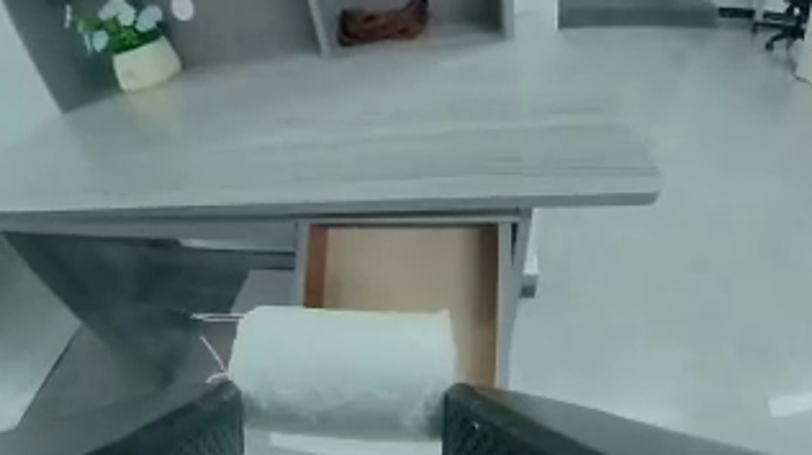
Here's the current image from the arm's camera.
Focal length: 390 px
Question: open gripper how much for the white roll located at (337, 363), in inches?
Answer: About 1.3 inches.

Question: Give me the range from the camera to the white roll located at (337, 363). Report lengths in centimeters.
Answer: I'd estimate 9.0 centimeters.

